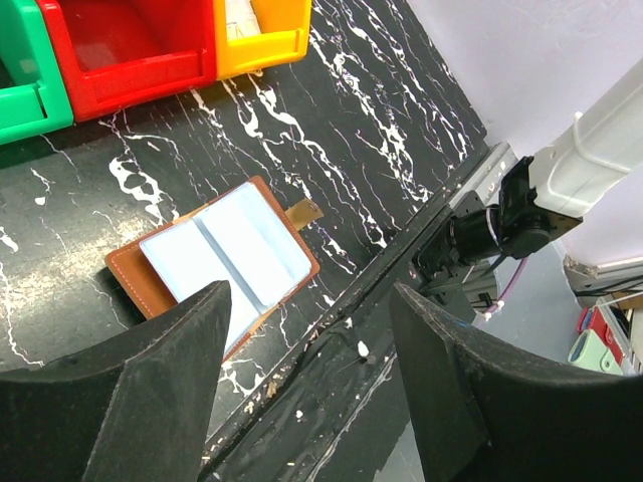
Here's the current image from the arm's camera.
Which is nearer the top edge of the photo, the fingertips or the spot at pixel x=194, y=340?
the fingertips
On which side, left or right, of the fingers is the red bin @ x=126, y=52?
left
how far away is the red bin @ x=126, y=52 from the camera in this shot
approx. 0.316 metres
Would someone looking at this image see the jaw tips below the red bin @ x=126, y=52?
yes
